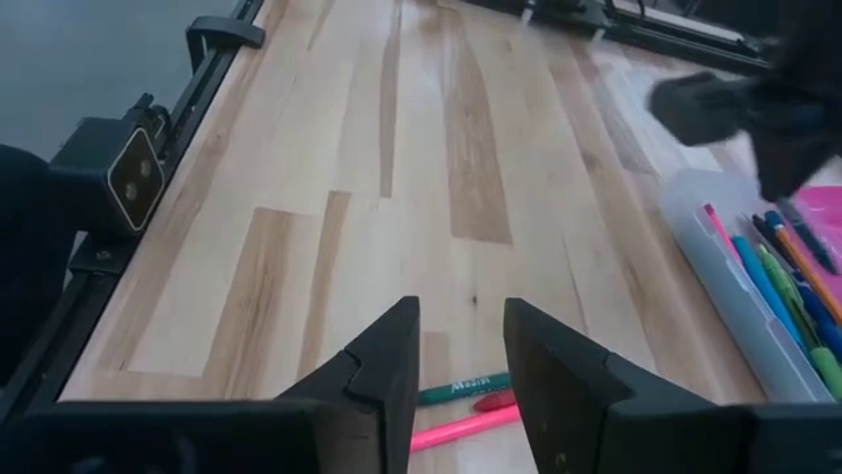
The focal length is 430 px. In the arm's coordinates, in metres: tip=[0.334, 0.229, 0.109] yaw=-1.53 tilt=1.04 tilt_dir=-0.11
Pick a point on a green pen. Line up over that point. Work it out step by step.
Green pen: at (463, 387)
Spot straight below the gripper: (379, 436)
Gap right in the image: about 0.043 m
Gap up in the image: about 0.027 m
Image right, in the arm's axes = (cos(yaw), sin(yaw)) = (cos(-1.53), sin(-1.53)) = (0.041, -0.999)
Image up, in the arm's axes = (-sin(yaw), cos(yaw)) = (0.999, 0.041)
Move = gap right * image right + gap up * image up = 0.043 * (0.041, -0.999) + 0.027 * (0.999, 0.041) = (0.029, -0.042) m
New position = tip + move = (0.334, 0.229) + (0.029, -0.042) = (0.363, 0.187) m
Distance to move = sqrt(0.029^2 + (-0.042)^2) = 0.051 m
Lined up before the move (within 0.02 m)? 0.051 >= 0.02, so no
